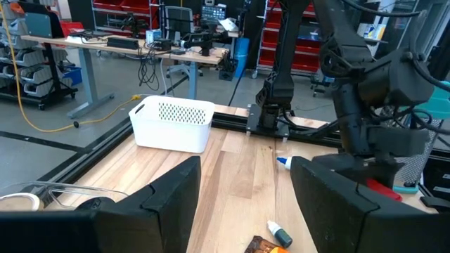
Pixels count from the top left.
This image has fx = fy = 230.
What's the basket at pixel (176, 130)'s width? Approx. 18.6 cm.
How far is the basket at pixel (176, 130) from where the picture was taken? Approx. 53.1 cm.
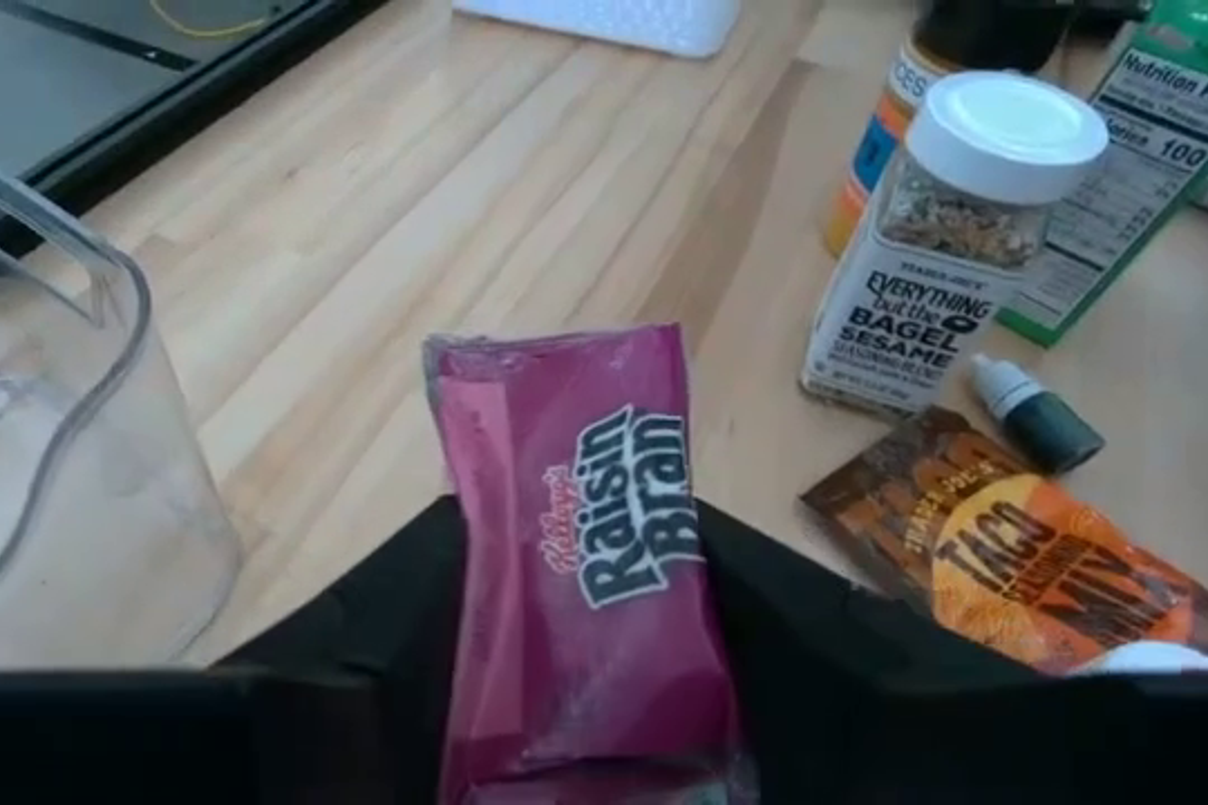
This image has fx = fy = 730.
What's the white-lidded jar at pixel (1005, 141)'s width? Approx. 4.6 cm.
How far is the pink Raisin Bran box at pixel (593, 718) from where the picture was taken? Approx. 8.2 cm.
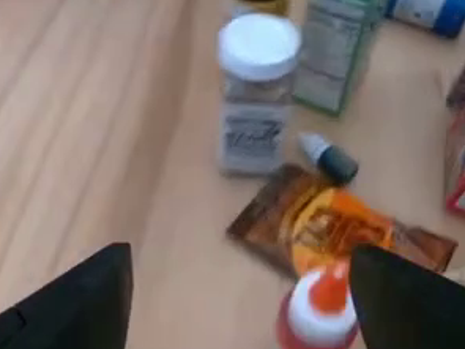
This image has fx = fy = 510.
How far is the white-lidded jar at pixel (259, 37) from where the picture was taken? Approx. 28.8 cm.
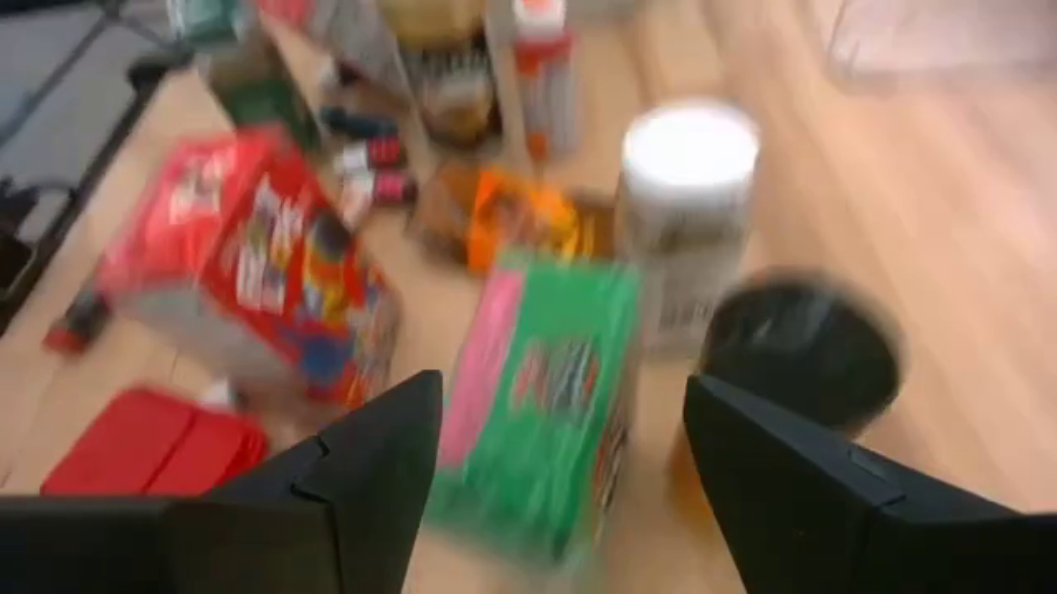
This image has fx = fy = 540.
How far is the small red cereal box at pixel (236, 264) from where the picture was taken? Approx. 17.2 cm.
